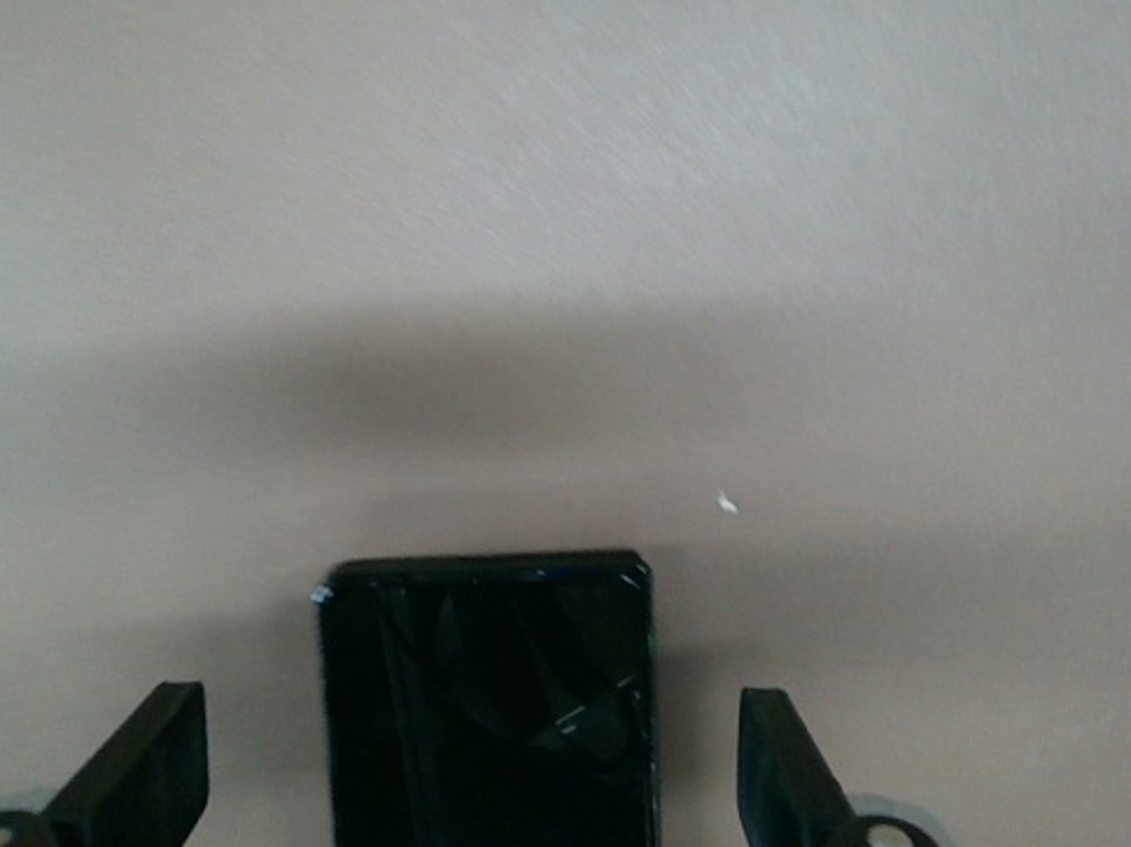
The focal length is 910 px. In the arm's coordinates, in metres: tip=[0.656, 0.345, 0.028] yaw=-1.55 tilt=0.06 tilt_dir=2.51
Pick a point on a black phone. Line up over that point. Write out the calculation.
Black phone: at (486, 677)
Spot straight below the gripper: (486, 649)
Error right in the image ≈ 0.000 m
Error up in the image ≈ -0.006 m
Image right, in the arm's axes = (cos(yaw), sin(yaw)) = (cos(-1.55), sin(-1.55)) = (0.021, -1.000)
Image up, in the arm's axes = (-sin(yaw), cos(yaw)) = (1.000, 0.021)
Move = error right × image right + error up × image up = 0.000 × (0.021, -1.000) + (-0.006) × (1.000, 0.021) = (-0.006, 0.000) m
Target = tip + move = (0.656, 0.345) + (-0.006, 0.000) = (0.650, 0.345) m
Distance to move = √((-0.006)² + 0.000²) = 0.006 m
Lined up before moving (within 0.02 m)? 0.006 < 0.02, so yes
